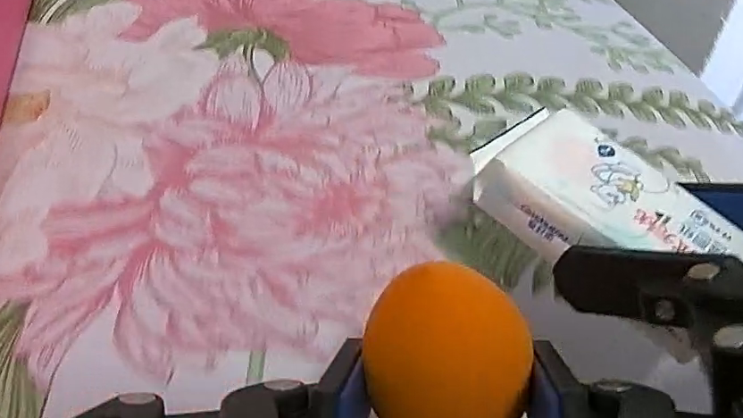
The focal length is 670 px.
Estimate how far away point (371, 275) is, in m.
0.22
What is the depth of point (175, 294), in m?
0.20
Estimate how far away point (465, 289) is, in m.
0.12
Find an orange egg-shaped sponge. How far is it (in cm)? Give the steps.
Location: (446, 340)
Edges: (363, 341), (530, 377)
Size in the image = √((530 - 363)² + (377 - 341)²) = 171 px
Real size ≈ 3.3 cm
Depth = focal length · real size / size in the image = 670 · 3.3 / 171 = 12.9 cm
